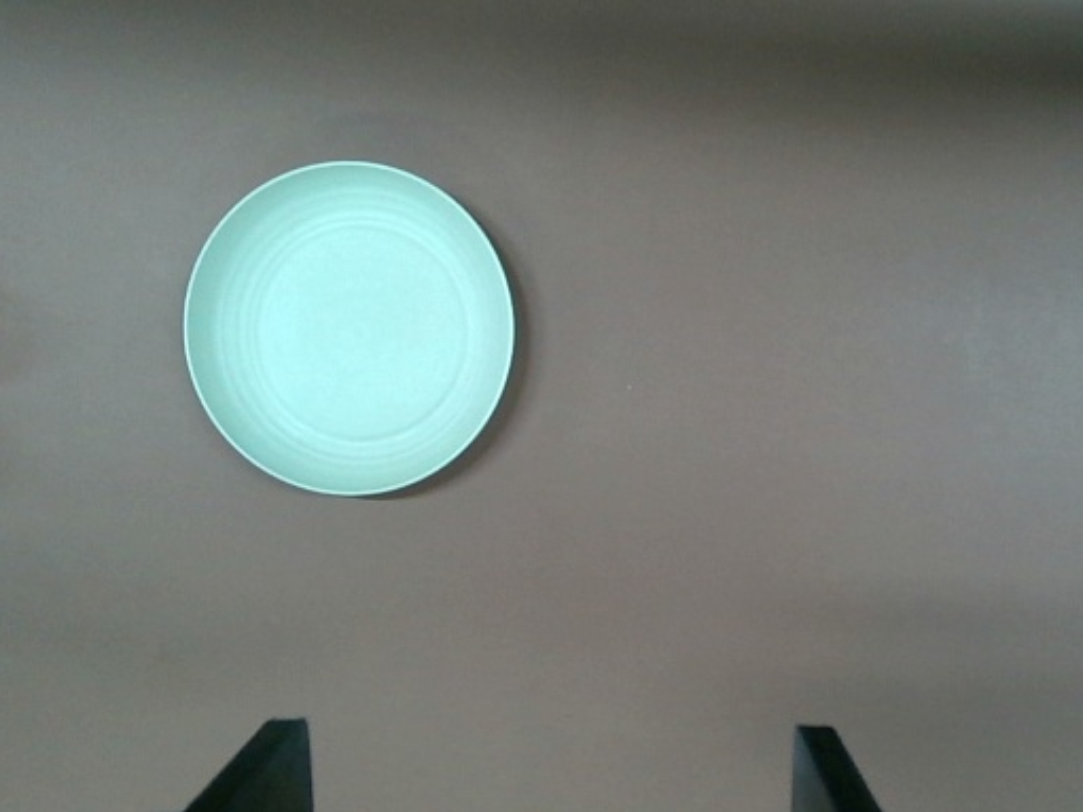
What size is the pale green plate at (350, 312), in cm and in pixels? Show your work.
True span ~ 22.7 cm
Edges: (349, 162), (349, 492)
Apparent span = 492 - 162 = 330 px
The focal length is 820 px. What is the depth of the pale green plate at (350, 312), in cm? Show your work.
Depth = focal length * true span / apparent span = 820 * 22.7 / 330 = 56.4 cm
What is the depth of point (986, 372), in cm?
57.8
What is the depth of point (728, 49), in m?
0.574
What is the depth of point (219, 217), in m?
0.580
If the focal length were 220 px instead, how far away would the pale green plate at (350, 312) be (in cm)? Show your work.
Depth = focal length * true span / apparent span = 220 * 22.7 / 330 = 15.1 cm
